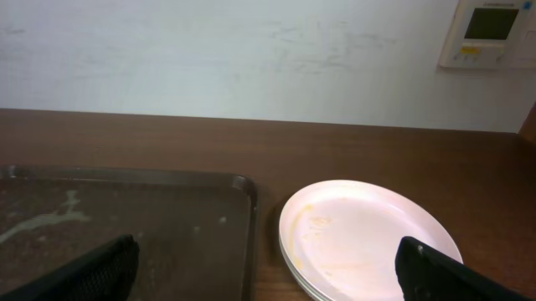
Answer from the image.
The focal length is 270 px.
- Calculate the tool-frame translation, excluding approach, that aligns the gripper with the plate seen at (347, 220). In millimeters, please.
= 100 to the right; 150 down
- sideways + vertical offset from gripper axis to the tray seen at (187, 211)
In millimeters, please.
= 102 to the left; 146 down
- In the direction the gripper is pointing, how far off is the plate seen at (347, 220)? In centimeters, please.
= 20.0
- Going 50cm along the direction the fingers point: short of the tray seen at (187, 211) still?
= No.
